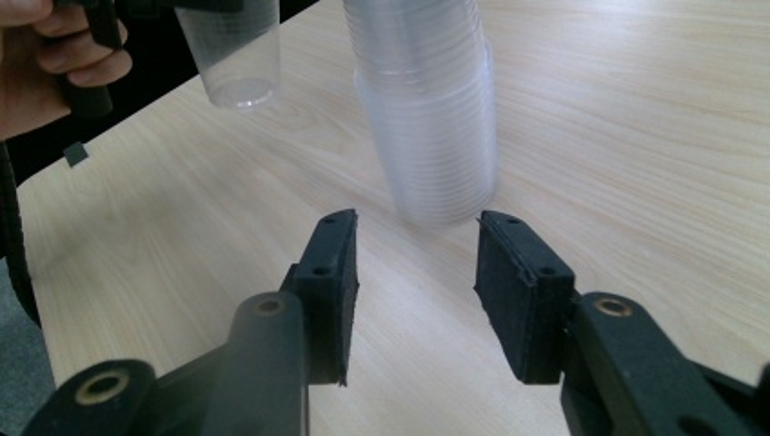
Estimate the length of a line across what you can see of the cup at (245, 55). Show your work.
Actual size ≈ 4.7 cm
Edge pixels: (193, 55), (278, 55)
Size in the image = 278 − 193 = 85 px
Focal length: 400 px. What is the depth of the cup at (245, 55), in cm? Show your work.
Depth = focal length × actual size / size in the image = 400 × 4.7 / 85 = 22.1 cm
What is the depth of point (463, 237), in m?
0.236
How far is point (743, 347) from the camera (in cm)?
16.6
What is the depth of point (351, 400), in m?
0.191
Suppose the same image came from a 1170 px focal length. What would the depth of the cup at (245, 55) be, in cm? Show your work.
Depth = focal length × actual size / size in the image = 1170 × 4.7 / 85 = 64.7 cm
